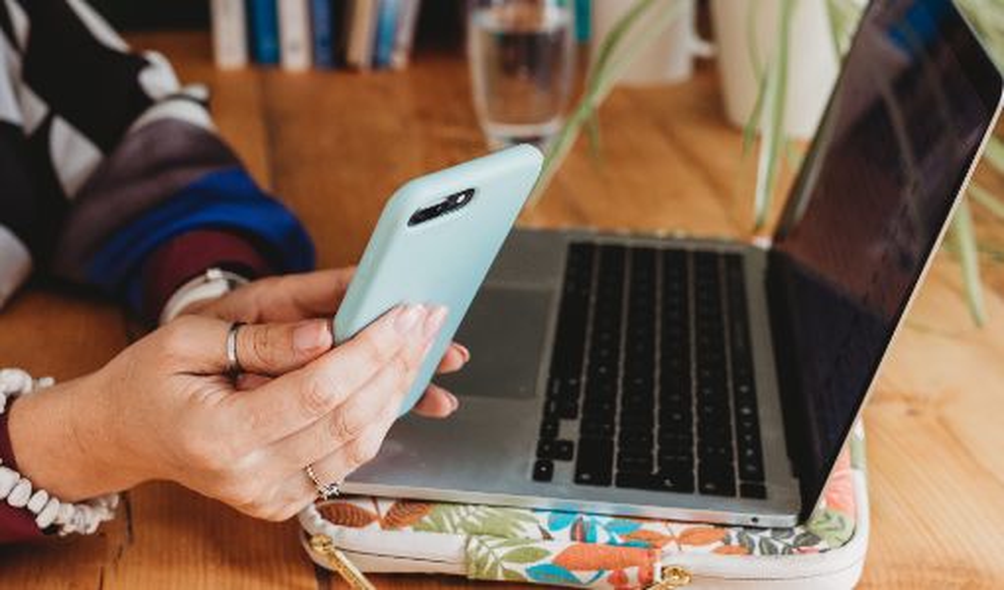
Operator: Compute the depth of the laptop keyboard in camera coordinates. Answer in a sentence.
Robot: The camera is 41.1 in from the laptop keyboard.
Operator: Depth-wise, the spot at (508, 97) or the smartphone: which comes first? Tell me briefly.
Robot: Should be the smartphone.
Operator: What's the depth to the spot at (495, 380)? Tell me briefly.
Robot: About 40.6 in.
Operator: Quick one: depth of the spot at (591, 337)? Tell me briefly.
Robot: Roughly 43.1 in from the viewpoint.
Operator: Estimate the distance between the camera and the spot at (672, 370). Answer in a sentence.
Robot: It's roughly 41.4 in from the lens.
